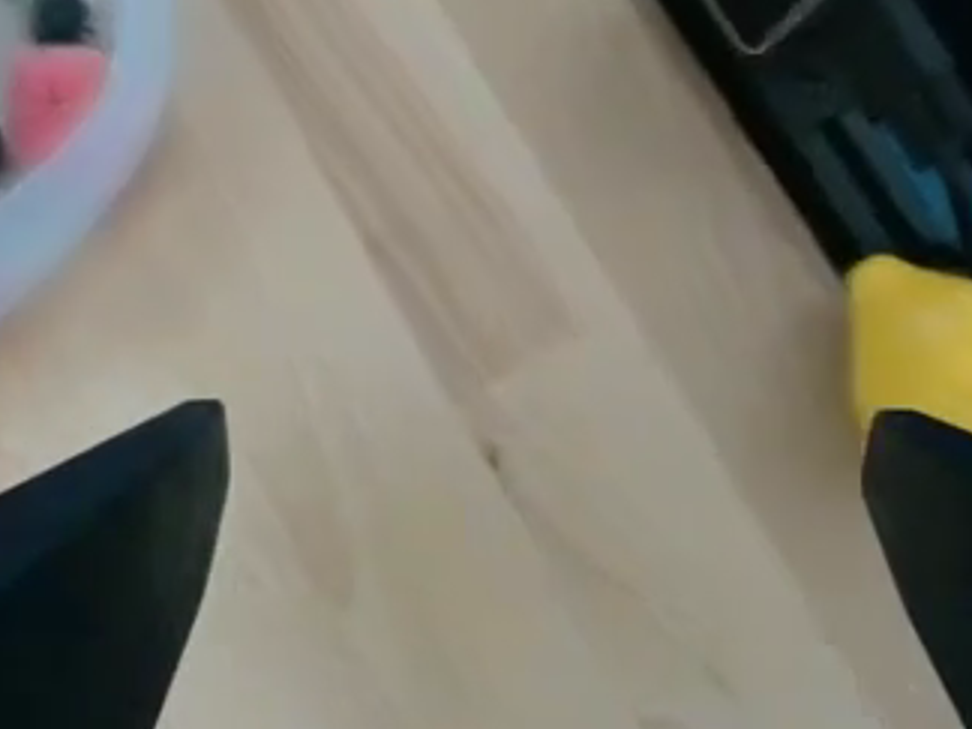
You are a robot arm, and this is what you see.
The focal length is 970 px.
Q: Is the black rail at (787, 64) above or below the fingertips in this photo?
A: above
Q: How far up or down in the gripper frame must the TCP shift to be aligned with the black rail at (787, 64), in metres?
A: 0.025 m up
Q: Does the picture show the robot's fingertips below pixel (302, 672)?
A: no
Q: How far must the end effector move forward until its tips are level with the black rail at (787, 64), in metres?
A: around 0.140 m
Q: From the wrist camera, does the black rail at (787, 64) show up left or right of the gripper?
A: right
